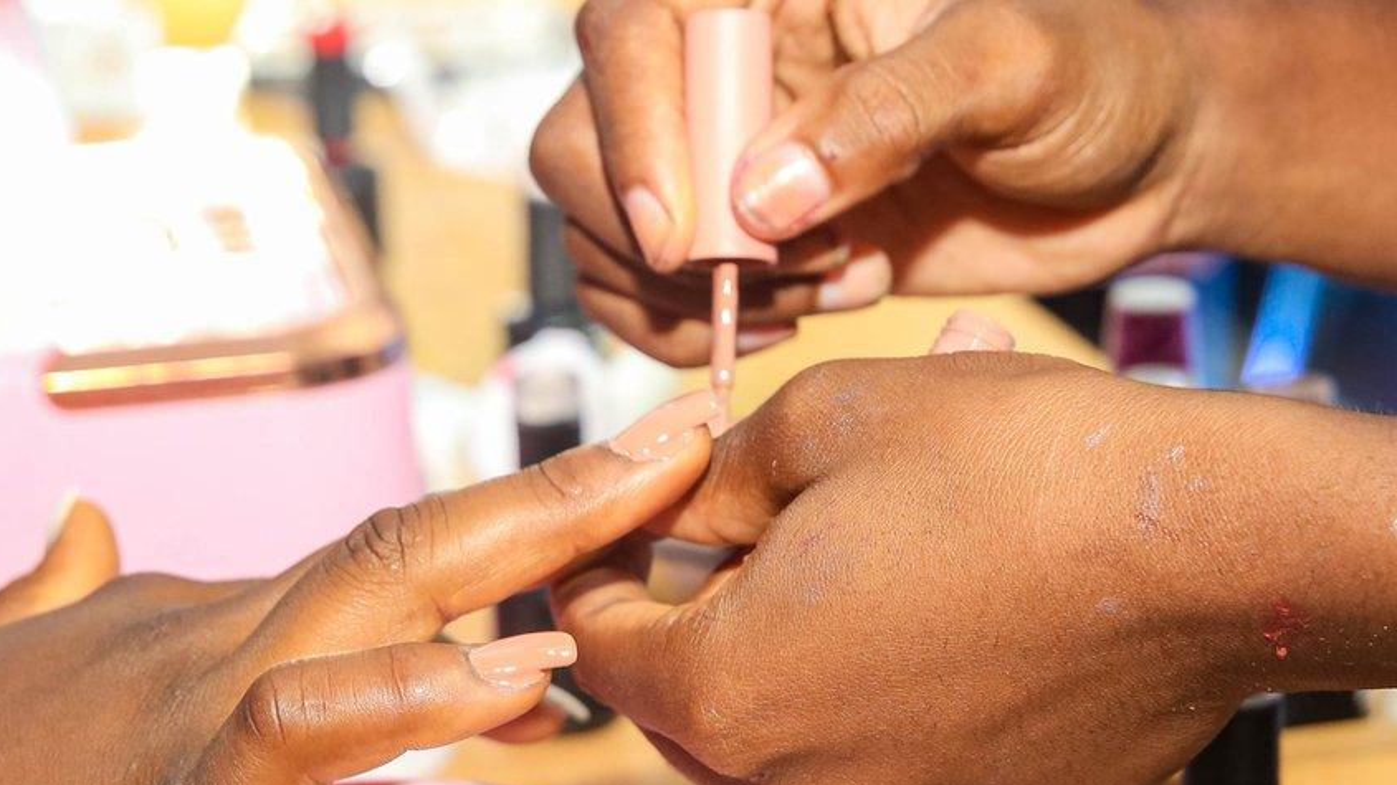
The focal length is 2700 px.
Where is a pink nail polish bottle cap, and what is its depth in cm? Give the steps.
Pixel: (726, 121)
Opposite edges: (719, 260), (729, 12)
Size in pixels = sqrt((729 - 719)**2 + (260 - 12)**2) = 248 px
Physical size ~ 4.4 cm
Distance from the camera = focal length * physical size / size in pixels = 2700 * 4.4 / 248 = 47.9 cm
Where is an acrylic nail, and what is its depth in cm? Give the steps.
Pixel: (523, 658)
Opposite edges: (473, 668), (577, 648)
Size in pixels = sqrt((577 - 473)**2 + (668 - 648)**2) = 106 px
Physical size ~ 1.5 cm
Distance from the camera = focal length * physical size / size in pixels = 2700 * 1.5 / 106 = 38.2 cm
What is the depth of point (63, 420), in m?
0.535
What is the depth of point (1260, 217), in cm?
56.5
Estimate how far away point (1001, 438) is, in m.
0.402
